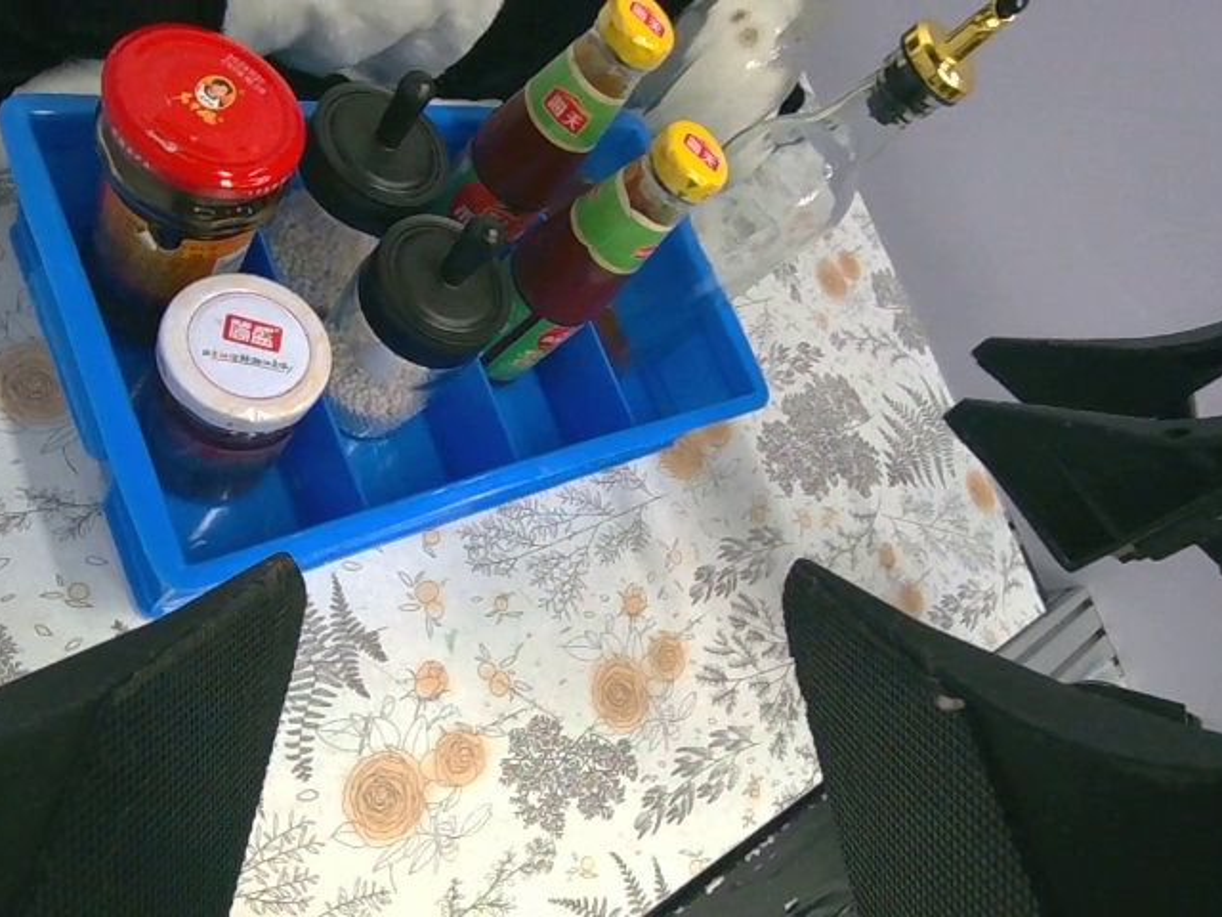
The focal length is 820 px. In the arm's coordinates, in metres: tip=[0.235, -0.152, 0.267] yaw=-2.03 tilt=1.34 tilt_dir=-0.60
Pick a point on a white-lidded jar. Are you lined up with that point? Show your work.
White-lidded jar: at (241, 342)
Where the gripper would land if it went straight down: (226, 723)
Offset right in the picture: about -0.037 m
Offset up in the picture: about 0.121 m
Picture right, in the arm's axes = (cos(yaw), sin(yaw)) = (cos(-2.03), sin(-2.03)) = (-0.443, -0.896)
Picture up, in the arm's axes = (-sin(yaw), cos(yaw)) = (0.896, -0.443)
Move = offset right * picture right + offset up * picture up = -0.037 * (-0.443, -0.896) + 0.121 * (0.896, -0.443) = (0.125, -0.020) m
Target = tip + move = (0.235, -0.152) + (0.125, -0.020) = (0.360, -0.172) m
Length of the move = sqrt(0.125^2 + (-0.020)^2) = 0.127 m
Lined up (within 0.02 m)? 0.127 >= 0.02, so no
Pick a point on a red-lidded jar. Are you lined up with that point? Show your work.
Red-lidded jar: at (201, 123)
Where the gripper would land if it went straight down: (226, 723)
Offset right in the picture: about -0.069 m
Offset up in the picture: about 0.173 m
Picture right, in the arm's axes = (cos(yaw), sin(yaw)) = (cos(-2.03), sin(-2.03)) = (-0.443, -0.896)
Picture up, in the arm's axes = (-sin(yaw), cos(yaw)) = (0.896, -0.443)
Move = offset right * picture right + offset up * picture up = -0.069 * (-0.443, -0.896) + 0.173 * (0.896, -0.443) = (0.186, -0.015) m
Target = tip + move = (0.235, -0.152) + (0.186, -0.015) = (0.421, -0.167) m
Length of the move = sqrt(0.186^2 + (-0.015)^2) = 0.187 m
Lined up (within 0.02 m)? 0.187 >= 0.02, so no
